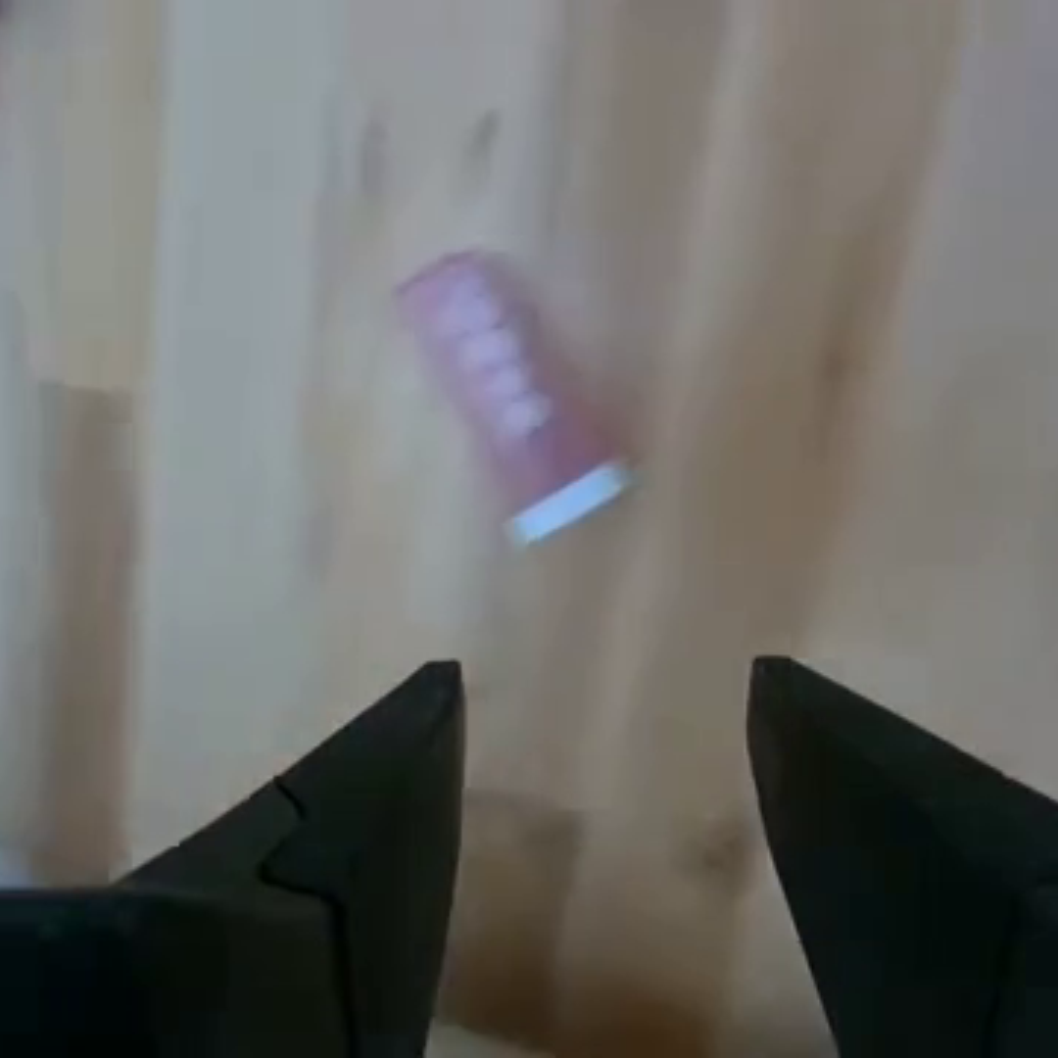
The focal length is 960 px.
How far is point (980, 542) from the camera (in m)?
0.208
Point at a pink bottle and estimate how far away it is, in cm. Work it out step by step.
Position in the image: (509, 398)
Endpoints: (462, 414), (569, 358)
Size in pixels = √((569 - 462)² + (414 - 358)²) = 121 px
Actual size ≈ 2.9 cm
Depth = focal length · actual size / size in pixels = 960 · 2.9 / 121 = 23.0 cm
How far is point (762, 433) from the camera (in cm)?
21.3
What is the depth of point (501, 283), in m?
0.218
